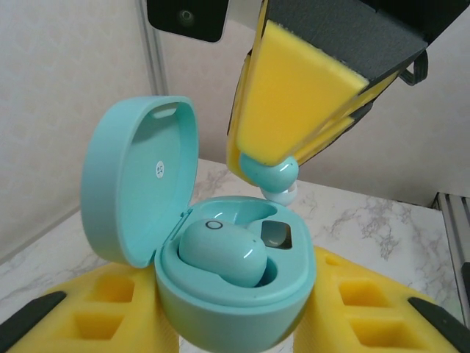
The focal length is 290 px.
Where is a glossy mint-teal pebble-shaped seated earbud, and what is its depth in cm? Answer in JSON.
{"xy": [220, 254], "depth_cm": 6.2}
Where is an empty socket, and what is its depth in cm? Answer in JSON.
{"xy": [275, 234], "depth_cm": 8.0}
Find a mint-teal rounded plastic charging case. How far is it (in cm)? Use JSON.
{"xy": [235, 305], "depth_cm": 5.4}
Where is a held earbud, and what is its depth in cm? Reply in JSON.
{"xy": [273, 174], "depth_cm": 9.1}
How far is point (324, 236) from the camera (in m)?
0.531
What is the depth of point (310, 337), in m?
0.061
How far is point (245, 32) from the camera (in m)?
0.644
